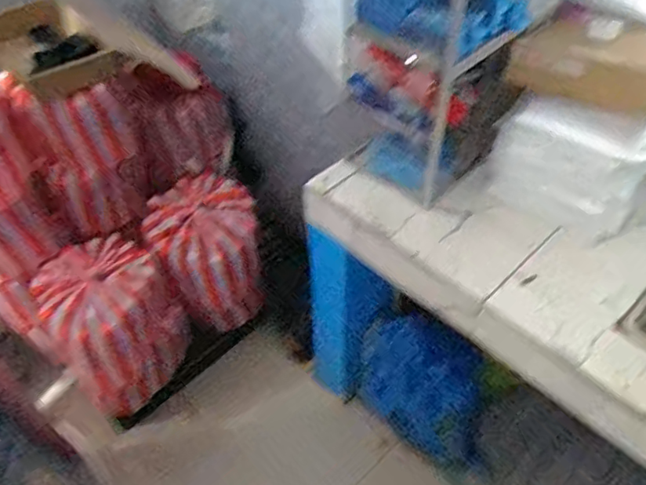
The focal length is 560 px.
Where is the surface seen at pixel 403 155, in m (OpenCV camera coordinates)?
(0.165, -0.178, 1.155)

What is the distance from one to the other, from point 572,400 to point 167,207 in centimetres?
113.8

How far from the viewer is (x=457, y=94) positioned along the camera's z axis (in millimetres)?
1093

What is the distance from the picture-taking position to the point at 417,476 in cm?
161.6

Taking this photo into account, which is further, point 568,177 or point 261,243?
point 261,243

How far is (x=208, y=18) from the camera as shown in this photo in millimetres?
1727

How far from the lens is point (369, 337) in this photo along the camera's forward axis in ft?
5.070

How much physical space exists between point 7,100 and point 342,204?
0.752 m

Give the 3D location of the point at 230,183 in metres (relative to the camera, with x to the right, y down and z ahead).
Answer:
(-0.268, -0.171, 1.618)

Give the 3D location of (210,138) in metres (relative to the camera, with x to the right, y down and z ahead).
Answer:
(-0.335, -0.309, 1.672)

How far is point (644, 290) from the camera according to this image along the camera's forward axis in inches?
38.84

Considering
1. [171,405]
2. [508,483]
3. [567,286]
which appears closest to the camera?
[567,286]

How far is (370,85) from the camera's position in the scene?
1082mm

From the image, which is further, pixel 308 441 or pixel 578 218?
pixel 308 441

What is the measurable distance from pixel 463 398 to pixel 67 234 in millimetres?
1201

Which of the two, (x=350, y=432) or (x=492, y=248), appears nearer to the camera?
(x=492, y=248)

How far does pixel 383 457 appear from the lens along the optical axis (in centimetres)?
163.3

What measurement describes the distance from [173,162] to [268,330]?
0.586m

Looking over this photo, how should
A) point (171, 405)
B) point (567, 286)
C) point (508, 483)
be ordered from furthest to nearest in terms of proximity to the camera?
point (171, 405), point (508, 483), point (567, 286)

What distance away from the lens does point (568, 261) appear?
3.376 feet

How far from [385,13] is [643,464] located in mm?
833

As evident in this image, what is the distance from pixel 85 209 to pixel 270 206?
50.6 cm

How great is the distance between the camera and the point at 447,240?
107.8 centimetres
